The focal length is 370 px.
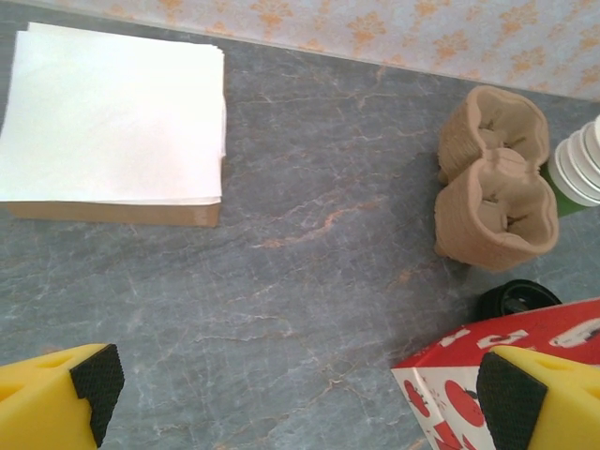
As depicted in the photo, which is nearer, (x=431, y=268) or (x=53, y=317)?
(x=53, y=317)

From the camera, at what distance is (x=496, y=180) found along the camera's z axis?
412 millimetres

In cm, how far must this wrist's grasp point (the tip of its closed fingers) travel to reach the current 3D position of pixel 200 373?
30.4

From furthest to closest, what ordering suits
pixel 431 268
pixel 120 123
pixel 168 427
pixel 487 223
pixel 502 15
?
1. pixel 502 15
2. pixel 431 268
3. pixel 487 223
4. pixel 120 123
5. pixel 168 427

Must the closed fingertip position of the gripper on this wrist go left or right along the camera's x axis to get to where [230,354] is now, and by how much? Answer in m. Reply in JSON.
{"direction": "left", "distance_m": 0.067}

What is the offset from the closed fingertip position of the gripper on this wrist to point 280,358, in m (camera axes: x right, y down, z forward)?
(-0.016, 0.103, 0.288)

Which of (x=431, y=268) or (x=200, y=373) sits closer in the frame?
(x=200, y=373)

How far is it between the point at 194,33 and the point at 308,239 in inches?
13.77

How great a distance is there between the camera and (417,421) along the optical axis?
0.387 metres

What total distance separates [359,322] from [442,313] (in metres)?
0.108

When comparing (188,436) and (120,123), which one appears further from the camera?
(120,123)

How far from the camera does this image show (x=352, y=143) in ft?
1.665

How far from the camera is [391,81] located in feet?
1.875

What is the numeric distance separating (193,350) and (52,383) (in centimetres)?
31.8

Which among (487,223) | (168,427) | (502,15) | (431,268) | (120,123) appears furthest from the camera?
(502,15)

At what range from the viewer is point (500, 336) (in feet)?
1.010

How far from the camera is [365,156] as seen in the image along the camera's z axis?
0.504 meters

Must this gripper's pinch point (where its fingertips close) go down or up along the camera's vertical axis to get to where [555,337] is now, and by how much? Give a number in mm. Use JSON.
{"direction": "down", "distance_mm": 42}

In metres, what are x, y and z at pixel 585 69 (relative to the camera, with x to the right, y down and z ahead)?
(0.498, -0.268, 0.628)

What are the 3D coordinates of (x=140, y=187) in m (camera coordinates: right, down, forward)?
(-0.151, -0.038, 0.356)

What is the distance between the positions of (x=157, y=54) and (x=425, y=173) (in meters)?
0.374

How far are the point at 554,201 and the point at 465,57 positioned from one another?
1.053 ft

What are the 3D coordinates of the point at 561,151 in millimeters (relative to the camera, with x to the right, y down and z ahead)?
(306, -86, 421)

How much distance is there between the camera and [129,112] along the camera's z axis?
0.384 metres

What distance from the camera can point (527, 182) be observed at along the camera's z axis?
41.1cm

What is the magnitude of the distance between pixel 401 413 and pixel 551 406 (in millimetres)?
364

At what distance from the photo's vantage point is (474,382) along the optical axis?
0.896 ft
